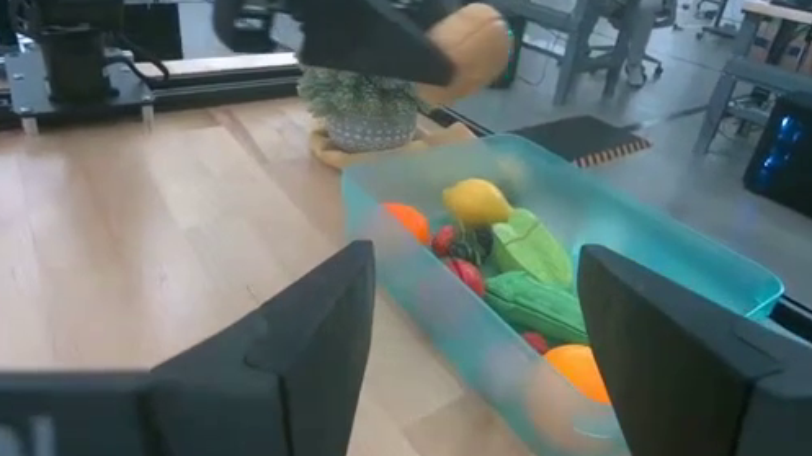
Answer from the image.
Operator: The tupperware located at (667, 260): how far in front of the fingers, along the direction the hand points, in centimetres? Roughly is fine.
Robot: about 26 centimetres
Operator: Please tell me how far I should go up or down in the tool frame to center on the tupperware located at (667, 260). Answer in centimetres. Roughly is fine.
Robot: 14 centimetres down
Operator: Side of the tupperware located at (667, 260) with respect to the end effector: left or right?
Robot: right
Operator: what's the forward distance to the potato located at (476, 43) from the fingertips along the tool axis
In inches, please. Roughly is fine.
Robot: about 7 inches
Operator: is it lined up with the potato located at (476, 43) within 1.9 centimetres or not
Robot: no
